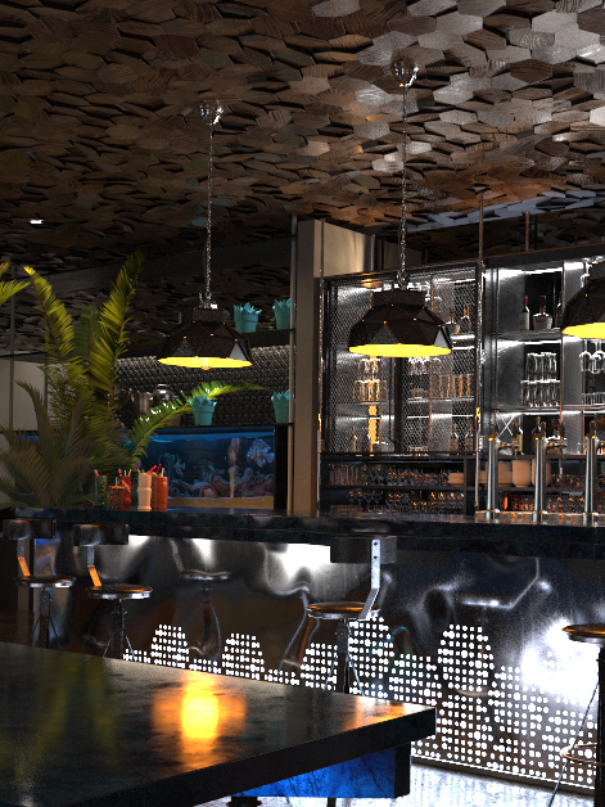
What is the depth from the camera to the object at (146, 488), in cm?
684.8
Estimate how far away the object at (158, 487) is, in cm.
698.2
